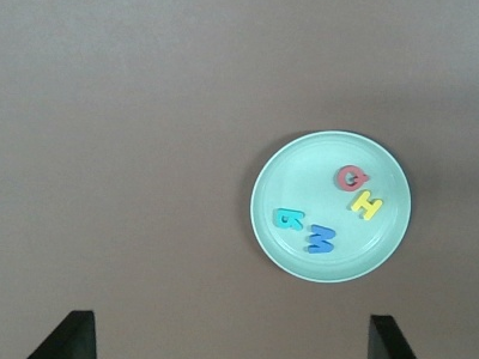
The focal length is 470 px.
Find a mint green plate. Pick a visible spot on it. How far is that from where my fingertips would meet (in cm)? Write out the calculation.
Where the fingertips would meet: at (233, 338), depth ≈ 16.4 cm
Mint green plate: at (302, 190), depth ≈ 59.8 cm
Ahead = object depth - fingertip depth = 59.8 - 16.4 = 43.4 cm
Right of the fingertips ≈ 6.2 cm
Down from the fingertips ≈ -2.7 cm
Total distance = sqrt(ahead^2 + right^2 + down^2) = sqrt(43.4^2 + 6.2^2 + (-2.7)^2) = 43.9 cm
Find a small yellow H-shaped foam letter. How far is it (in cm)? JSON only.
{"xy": [361, 205], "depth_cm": 59.4}
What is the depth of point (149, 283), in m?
0.63
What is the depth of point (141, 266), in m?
0.62
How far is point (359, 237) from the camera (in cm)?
61.0
